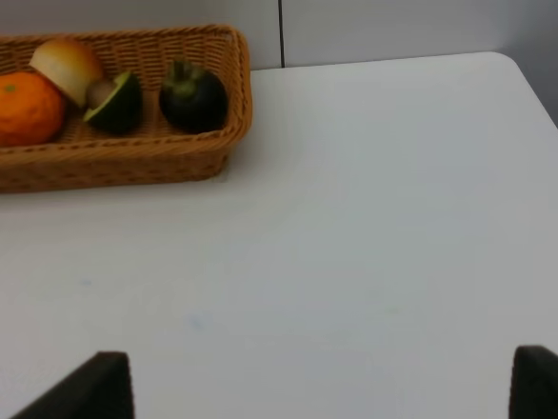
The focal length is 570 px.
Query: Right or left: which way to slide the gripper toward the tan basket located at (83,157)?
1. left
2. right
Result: 1
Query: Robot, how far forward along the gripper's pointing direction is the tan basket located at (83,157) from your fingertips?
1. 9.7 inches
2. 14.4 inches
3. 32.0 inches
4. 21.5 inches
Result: 2
